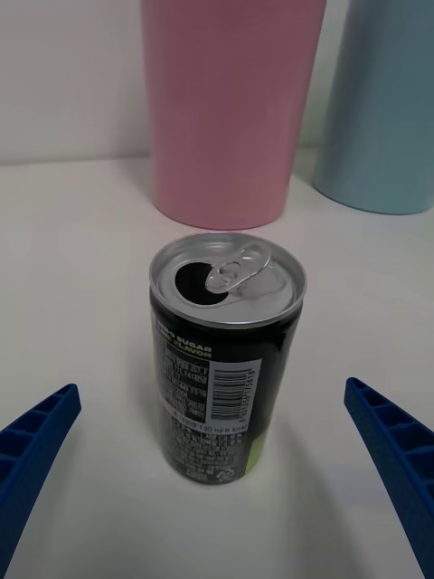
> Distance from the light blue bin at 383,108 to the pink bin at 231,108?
172 mm.
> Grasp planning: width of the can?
47 mm.
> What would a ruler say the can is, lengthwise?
110 mm.
